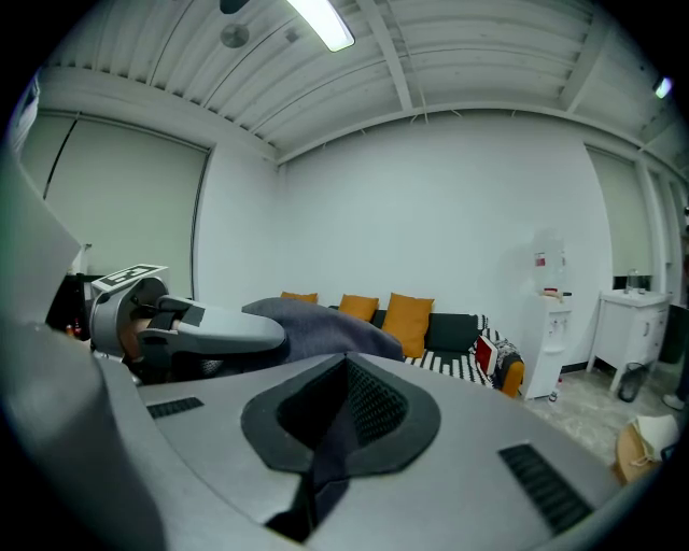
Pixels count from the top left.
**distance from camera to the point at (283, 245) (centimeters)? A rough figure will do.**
Somewhere near 220 cm.

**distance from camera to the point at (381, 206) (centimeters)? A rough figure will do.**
Roughly 157 cm from the viewpoint.

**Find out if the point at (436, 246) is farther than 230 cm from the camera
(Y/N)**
N

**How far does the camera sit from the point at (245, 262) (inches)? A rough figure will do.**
73 in or so.

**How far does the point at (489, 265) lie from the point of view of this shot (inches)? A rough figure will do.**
44 in.

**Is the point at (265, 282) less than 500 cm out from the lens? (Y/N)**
Y

